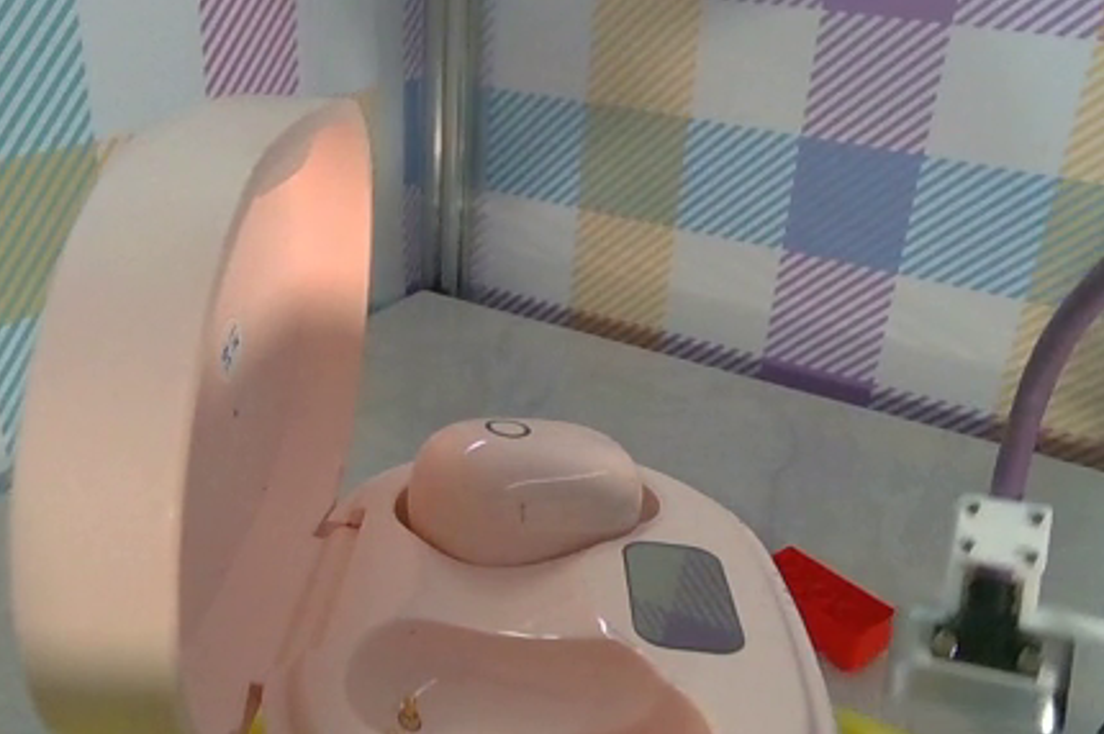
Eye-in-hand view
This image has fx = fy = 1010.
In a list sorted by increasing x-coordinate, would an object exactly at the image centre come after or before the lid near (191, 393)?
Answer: After.
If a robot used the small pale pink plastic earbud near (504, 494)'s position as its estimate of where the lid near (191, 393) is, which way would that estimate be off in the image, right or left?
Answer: Right.
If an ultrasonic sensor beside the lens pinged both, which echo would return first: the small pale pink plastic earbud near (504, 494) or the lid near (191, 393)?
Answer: The lid.
